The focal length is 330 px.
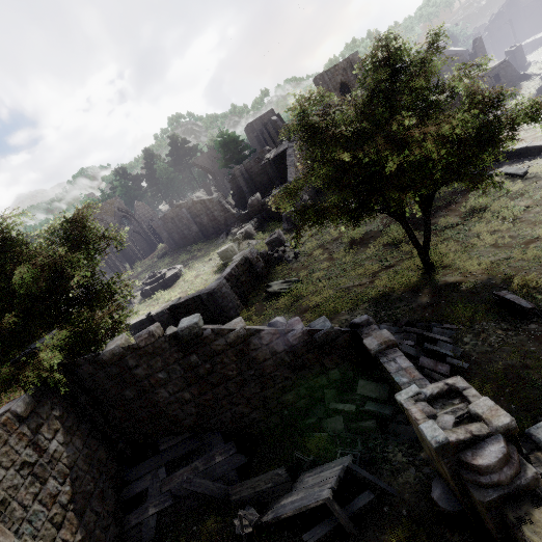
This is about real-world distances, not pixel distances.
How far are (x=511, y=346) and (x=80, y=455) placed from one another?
13.3 metres

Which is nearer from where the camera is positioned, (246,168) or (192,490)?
(192,490)

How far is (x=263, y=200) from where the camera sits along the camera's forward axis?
1502 inches

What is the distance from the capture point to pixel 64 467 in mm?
8413

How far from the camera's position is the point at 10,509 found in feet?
22.0

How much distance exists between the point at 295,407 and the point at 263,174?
39.9m

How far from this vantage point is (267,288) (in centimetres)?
2171

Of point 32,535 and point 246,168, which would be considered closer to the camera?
point 32,535

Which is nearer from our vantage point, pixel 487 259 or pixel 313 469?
pixel 313 469

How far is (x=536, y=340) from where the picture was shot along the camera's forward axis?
10.4 m

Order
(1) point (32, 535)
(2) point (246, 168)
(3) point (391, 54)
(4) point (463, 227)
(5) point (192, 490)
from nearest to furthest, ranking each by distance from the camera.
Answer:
(1) point (32, 535) → (5) point (192, 490) → (3) point (391, 54) → (4) point (463, 227) → (2) point (246, 168)

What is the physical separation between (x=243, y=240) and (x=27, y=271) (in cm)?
2392

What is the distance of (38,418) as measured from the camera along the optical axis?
27.8 feet

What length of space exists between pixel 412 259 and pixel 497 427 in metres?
13.0

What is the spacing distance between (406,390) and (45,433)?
9148 millimetres

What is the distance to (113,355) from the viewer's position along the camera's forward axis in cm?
987

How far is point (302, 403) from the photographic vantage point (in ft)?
36.2

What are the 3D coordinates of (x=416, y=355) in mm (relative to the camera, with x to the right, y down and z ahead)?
(4645, 2726, 10848)

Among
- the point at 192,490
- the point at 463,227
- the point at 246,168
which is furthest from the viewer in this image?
the point at 246,168

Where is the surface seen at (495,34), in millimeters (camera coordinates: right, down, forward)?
(47415, -50057, 75851)

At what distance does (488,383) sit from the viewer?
31.9 ft

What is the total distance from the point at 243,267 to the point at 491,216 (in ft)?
47.7

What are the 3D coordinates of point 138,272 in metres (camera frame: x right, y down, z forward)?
(-17.12, 0.20, 41.81)
